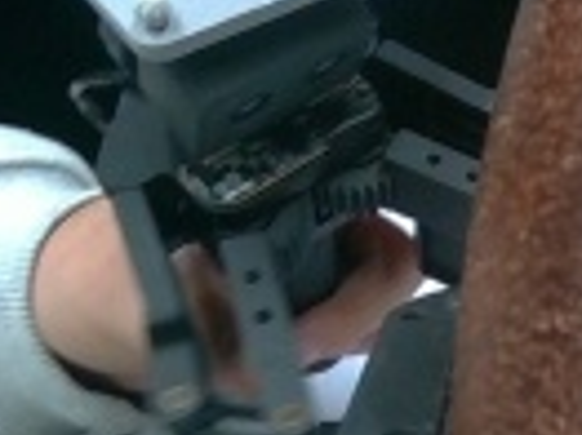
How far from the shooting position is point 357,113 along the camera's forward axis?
227 mm

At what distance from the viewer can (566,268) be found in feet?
0.198

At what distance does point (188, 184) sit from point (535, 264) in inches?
6.50

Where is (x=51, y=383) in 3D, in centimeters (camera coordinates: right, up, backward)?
(-7.1, -5.2, -31.9)

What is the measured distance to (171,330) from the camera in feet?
0.682

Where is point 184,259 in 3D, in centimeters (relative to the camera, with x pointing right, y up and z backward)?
(-2.2, -1.0, -22.8)

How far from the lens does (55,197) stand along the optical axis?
1.053 ft

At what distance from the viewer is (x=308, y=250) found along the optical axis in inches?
9.54

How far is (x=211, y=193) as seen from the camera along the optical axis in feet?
0.717

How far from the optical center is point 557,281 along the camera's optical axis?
0.199 ft

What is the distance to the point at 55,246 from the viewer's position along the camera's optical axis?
0.306 m

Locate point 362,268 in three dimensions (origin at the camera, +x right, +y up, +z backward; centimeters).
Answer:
(1.9, -1.3, -25.4)

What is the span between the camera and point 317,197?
0.229m
